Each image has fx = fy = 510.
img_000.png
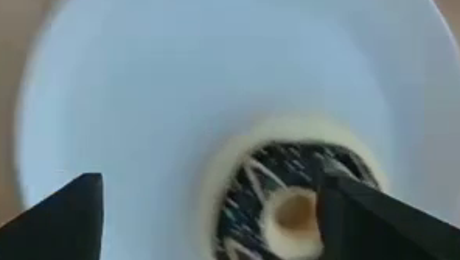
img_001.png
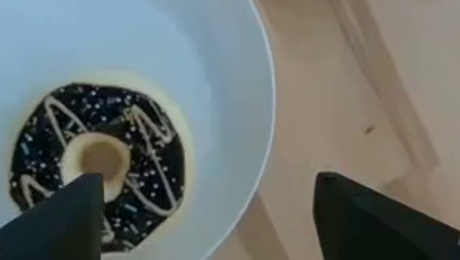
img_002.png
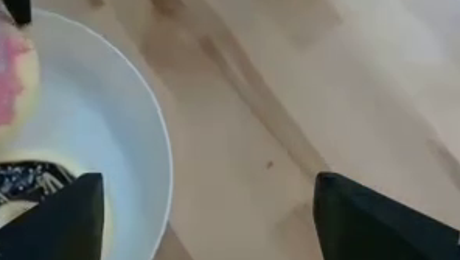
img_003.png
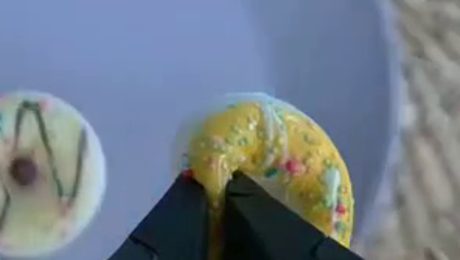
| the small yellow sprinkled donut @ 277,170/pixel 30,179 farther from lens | pixel 30,179 |
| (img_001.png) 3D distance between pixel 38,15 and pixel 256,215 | 14.4 centimeters |
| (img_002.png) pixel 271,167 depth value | 30.7 centimeters |
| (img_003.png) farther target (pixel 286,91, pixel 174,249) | pixel 286,91 |
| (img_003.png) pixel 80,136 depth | 14.6 centimeters |
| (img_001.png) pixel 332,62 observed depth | 27.1 centimeters |
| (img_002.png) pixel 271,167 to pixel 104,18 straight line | 13.9 centimeters |
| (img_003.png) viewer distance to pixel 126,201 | 16.6 centimeters |
